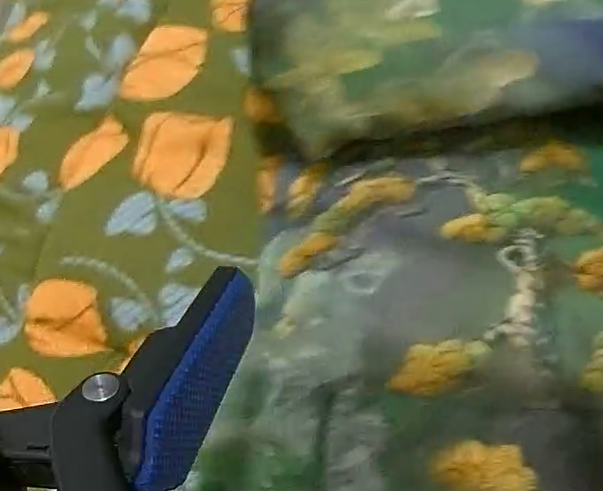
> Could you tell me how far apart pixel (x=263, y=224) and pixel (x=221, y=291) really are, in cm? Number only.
9.3
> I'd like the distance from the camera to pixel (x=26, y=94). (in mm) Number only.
259
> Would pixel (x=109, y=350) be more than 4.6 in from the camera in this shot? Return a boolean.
true
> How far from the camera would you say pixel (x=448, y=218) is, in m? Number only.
0.168
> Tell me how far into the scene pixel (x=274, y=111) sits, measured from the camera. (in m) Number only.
0.226
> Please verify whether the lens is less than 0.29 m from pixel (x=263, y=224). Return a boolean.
true
